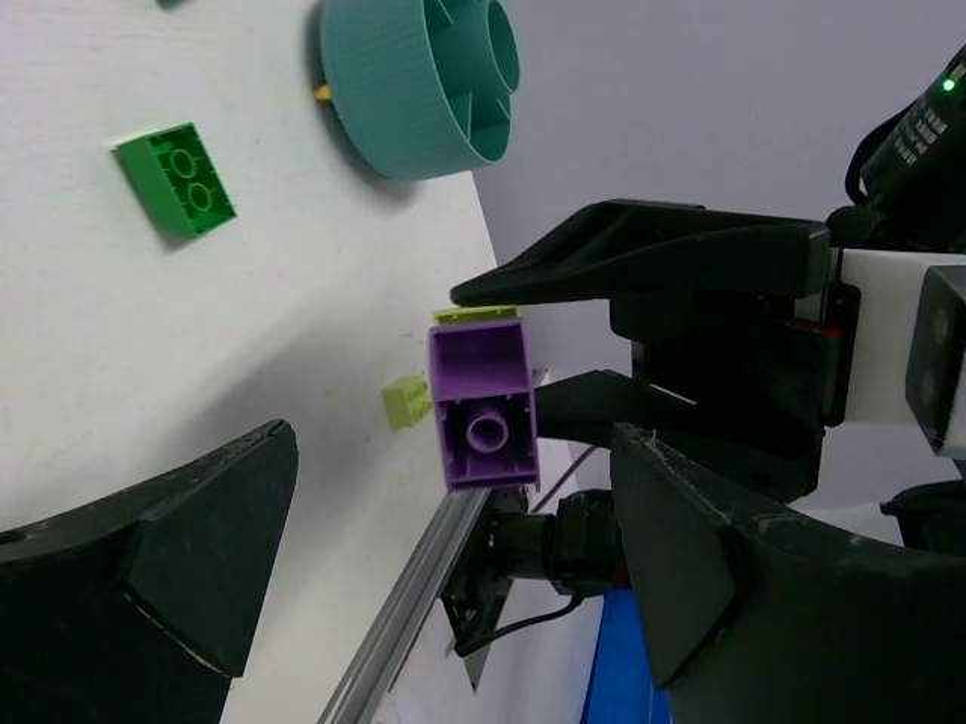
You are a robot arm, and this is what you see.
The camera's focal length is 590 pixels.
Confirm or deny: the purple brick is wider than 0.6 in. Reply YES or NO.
YES
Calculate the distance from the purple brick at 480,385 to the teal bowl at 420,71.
10.2 in or so.
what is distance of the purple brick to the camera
The depth is 7.4 in.
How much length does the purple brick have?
It's 2.2 in long.
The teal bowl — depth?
14.2 in.
